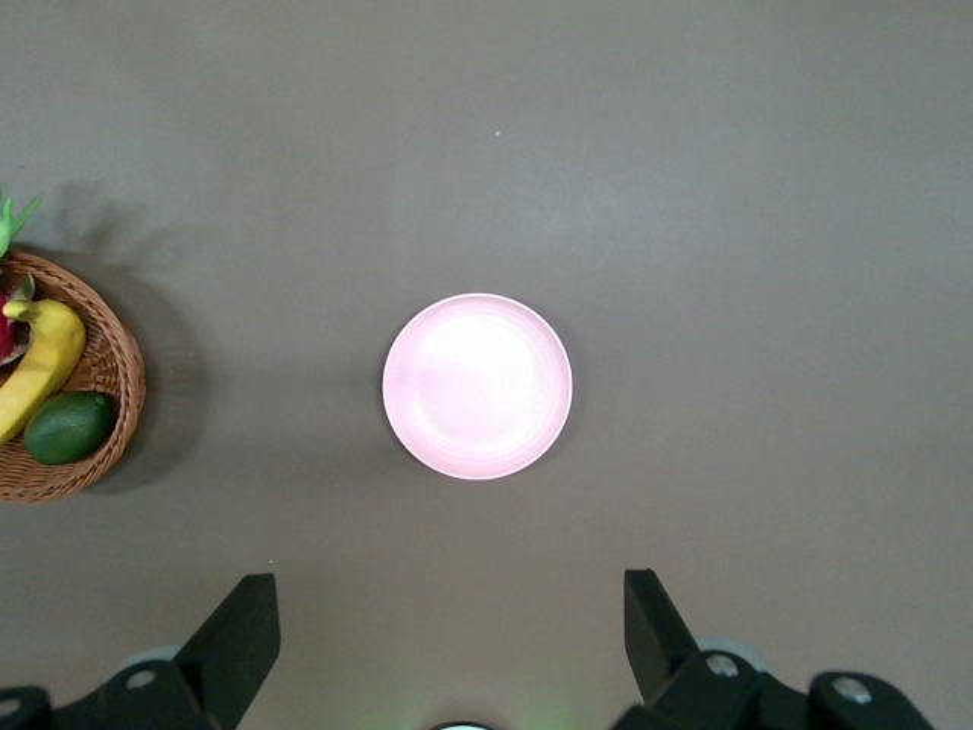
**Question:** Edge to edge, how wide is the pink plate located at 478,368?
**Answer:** 195 mm

